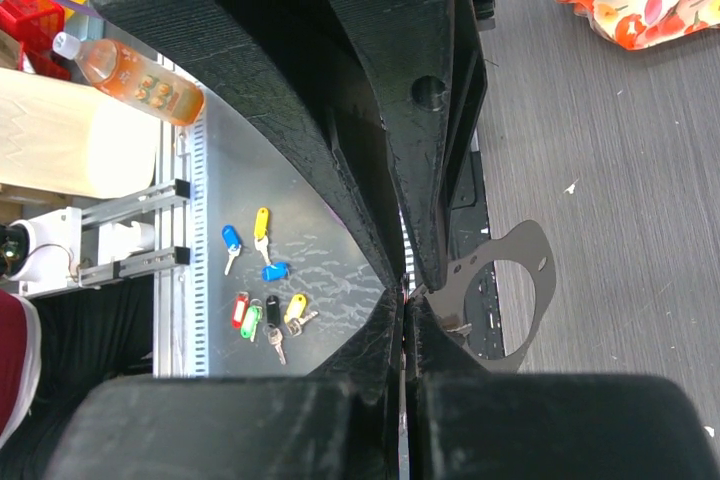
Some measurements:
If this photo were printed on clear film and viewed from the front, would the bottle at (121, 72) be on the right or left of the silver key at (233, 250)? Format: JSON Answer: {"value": "left"}
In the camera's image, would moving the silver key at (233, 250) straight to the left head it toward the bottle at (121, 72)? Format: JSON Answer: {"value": "yes"}
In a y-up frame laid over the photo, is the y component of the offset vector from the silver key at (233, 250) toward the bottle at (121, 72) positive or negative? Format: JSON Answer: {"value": "positive"}
